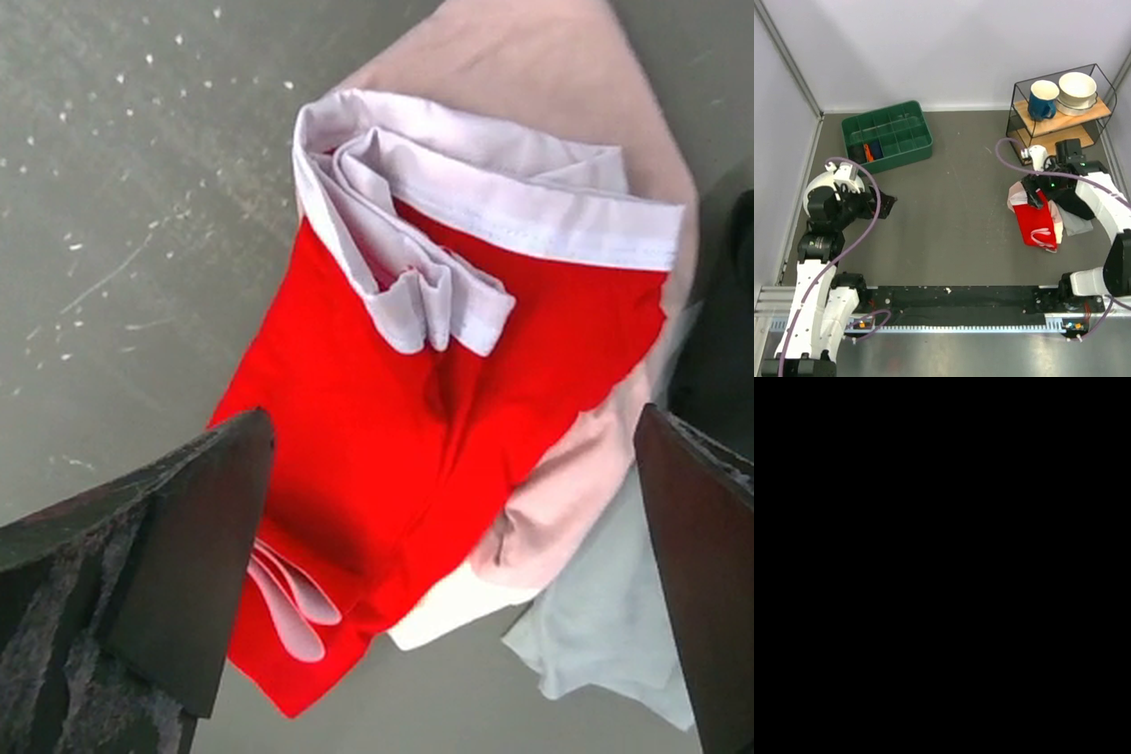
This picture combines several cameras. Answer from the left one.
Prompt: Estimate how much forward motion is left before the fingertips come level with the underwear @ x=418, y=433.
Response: around 1.5 in

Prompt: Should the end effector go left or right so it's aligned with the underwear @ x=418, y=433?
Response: left

